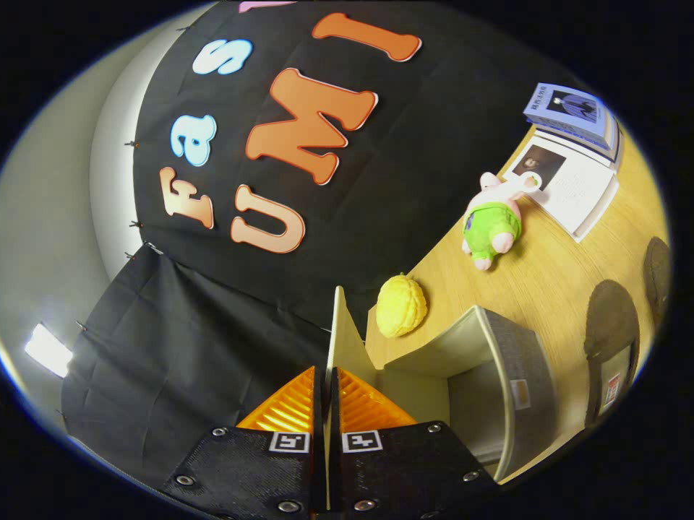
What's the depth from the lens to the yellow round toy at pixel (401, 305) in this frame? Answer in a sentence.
The depth is 0.559 meters.
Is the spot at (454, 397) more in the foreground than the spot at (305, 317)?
Yes
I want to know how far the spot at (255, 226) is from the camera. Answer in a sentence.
It's 0.852 meters away.
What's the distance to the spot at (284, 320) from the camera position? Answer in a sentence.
The depth is 1.042 meters.
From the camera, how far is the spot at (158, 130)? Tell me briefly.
Close to 0.592 meters.
